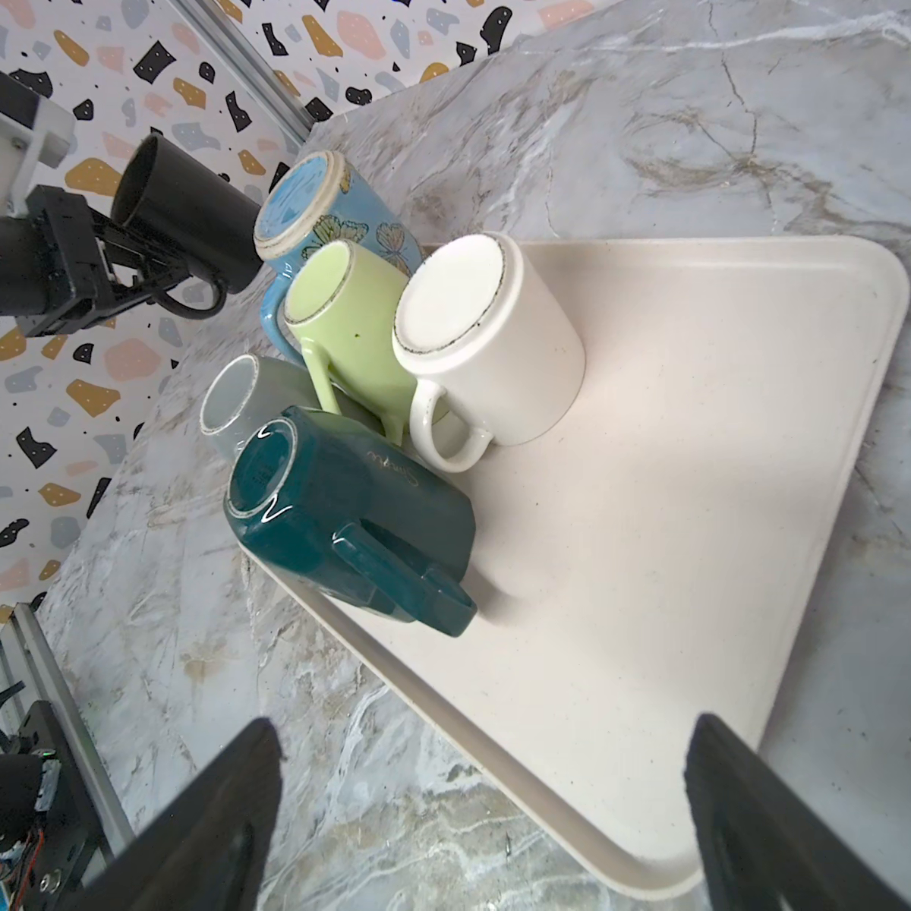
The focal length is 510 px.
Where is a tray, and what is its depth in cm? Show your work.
Location: (654, 523)
Edge pixels: (464, 752), (859, 239)
Size in pixels = √((859 - 464)² + (752 - 239)²) = 647 px
Physical size ≈ 27.9 cm
Distance = focal length × physical size / size in pixels = 510 × 27.9 / 647 = 22.0 cm
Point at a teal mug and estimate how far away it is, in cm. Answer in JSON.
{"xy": [335, 507], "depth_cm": 22.1}
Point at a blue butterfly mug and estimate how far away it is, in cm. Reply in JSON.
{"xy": [325, 206], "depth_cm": 31.6}
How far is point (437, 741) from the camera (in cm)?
25.5
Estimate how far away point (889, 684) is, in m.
0.173
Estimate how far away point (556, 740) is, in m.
0.222
